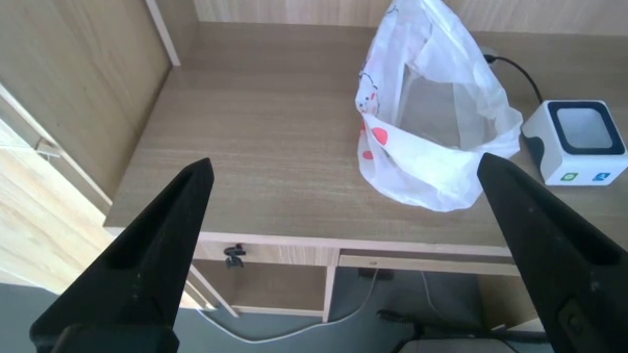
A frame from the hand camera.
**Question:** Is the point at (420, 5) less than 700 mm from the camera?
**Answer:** Yep

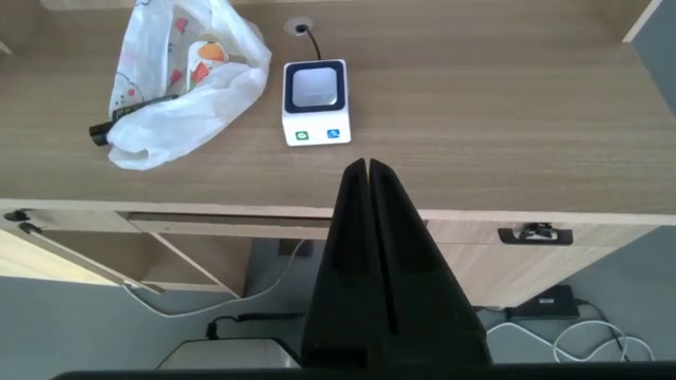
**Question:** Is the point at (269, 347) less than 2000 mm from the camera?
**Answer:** Yep

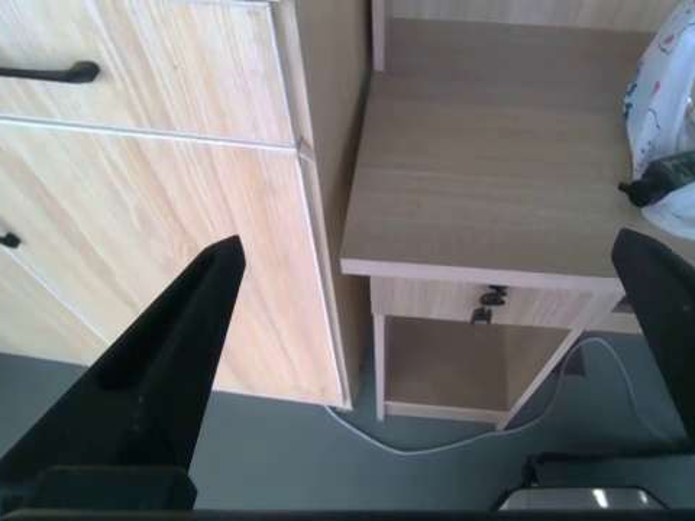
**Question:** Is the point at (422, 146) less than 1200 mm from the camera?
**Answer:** Yep

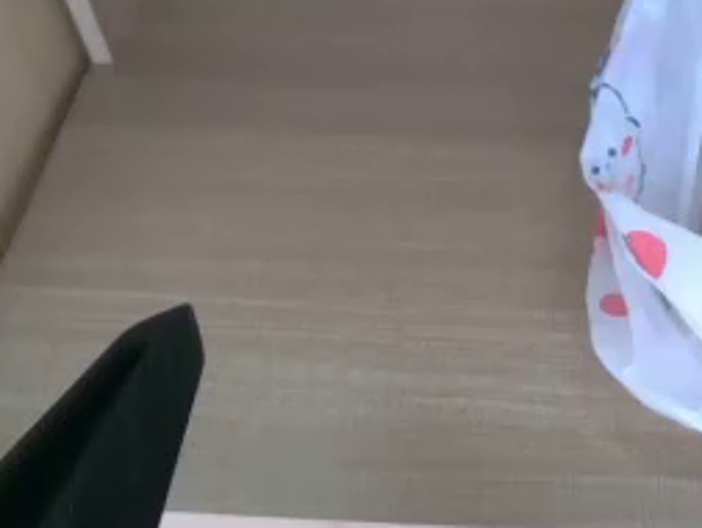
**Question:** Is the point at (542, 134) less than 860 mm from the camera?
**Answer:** Yep

